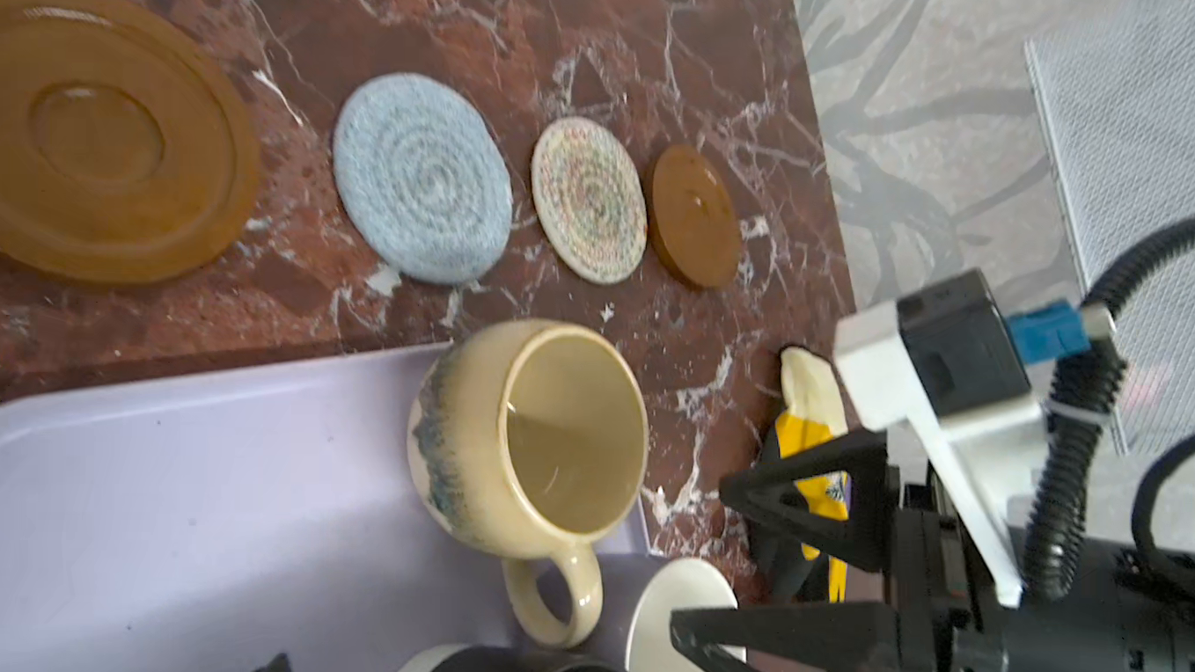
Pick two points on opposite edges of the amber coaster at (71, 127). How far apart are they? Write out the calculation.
Real size ≈ 10.5 cm
Opposite edges: (19, 260), (125, 2)
Size in the image = √((125 − 19)² + (260 − 2)²) = 279 px
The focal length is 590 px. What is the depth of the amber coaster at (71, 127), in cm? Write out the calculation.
Depth = focal length × real size / size in the image = 590 × 10.5 / 279 = 22.2 cm
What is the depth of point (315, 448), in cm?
26.3
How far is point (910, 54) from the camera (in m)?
0.677
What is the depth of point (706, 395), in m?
0.462
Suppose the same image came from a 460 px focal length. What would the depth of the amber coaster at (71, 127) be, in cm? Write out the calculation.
Depth = focal length × real size / size in the image = 460 × 10.5 / 279 = 17.3 cm
